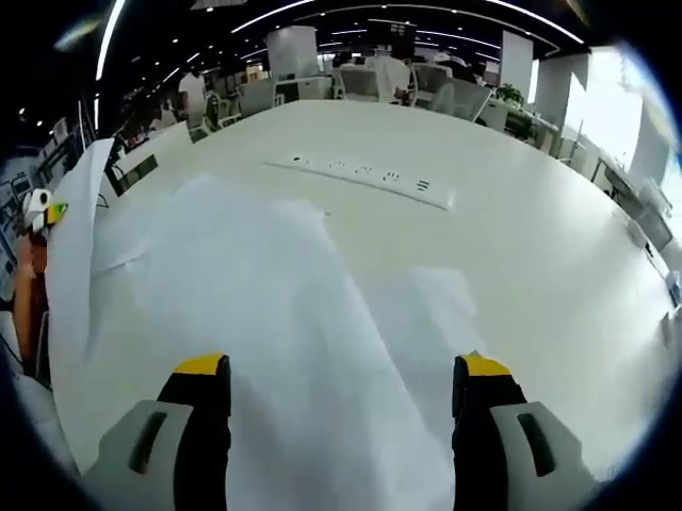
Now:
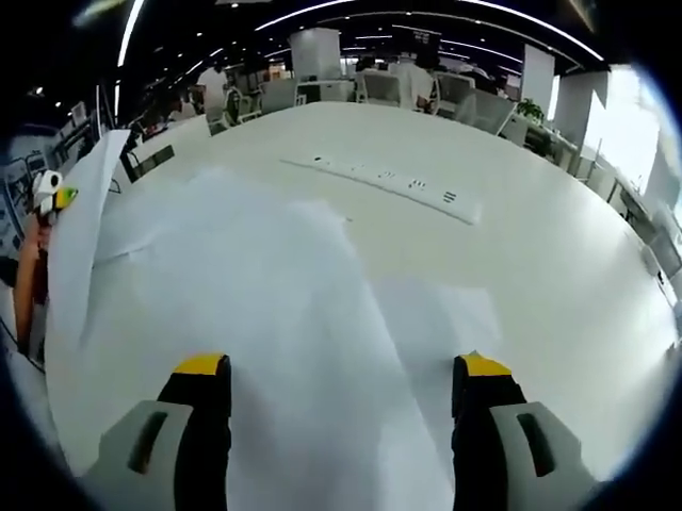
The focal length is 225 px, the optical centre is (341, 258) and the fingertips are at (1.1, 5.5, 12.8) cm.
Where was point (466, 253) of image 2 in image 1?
[442, 239]
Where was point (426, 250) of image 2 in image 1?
[404, 239]
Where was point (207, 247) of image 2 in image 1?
[199, 253]
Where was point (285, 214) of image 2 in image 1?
[268, 216]
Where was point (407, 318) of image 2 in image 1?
[392, 311]
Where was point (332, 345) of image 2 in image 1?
[323, 342]
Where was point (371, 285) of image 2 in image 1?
[355, 281]
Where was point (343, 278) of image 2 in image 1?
[328, 273]
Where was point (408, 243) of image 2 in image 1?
[386, 233]
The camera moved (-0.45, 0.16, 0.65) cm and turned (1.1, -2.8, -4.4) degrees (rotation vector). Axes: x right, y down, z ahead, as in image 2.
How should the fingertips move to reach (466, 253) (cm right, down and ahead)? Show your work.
In image 1: (442, 239)
Lens distortion: noticeable, but triangulation still works here
Without the rotation = (442, 239) rotated by (-1.1, 2.8, 4.4) degrees = (456, 251)
Disparity in x = 456 − 466 = -10 px
Pixels from centre = 456 − 341 = 115 px
Depth = (focal length × move right − pixels from centre × move ahead) ÷ disparity = (225 × (-0.45) − 115 × 0.65) ÷ (-10) = (-101.25 − 74.75) ÷ (-10) = -176 ÷ (-10) = 17.6 cm
Right of the camera ≈ 11.0 cm
Down from the camera ≈ -0.4 cm
Offset = (right, down, depth) − fingertips = (11.0, -0.4, 17.6) − (1.1, 5.5, 12.8) = (9.9, -5.9, 4.8) cm
Between the fingers? no
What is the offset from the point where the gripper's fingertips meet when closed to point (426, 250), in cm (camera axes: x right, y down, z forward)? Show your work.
In image 1: (404, 239)
Lens distortion: small
Without the rotation = (404, 239) rotated by (-1.1, 2.8, 4.4) degrees = (417, 248)
Disparity in x = 417 − 426 = -9 px, too small to triangulate
Depth ≈ 18.4 cm
Right of the camera ≈ 7.4 cm
Down from the camera ≈ -0.7 cm
Offset = (right, down, depth) − fingertips = (7.4, -0.7, 18.4) − (1.1, 5.5, 12.8) = (6.3, -6.2, 5.6) cm
Between the fingers? no
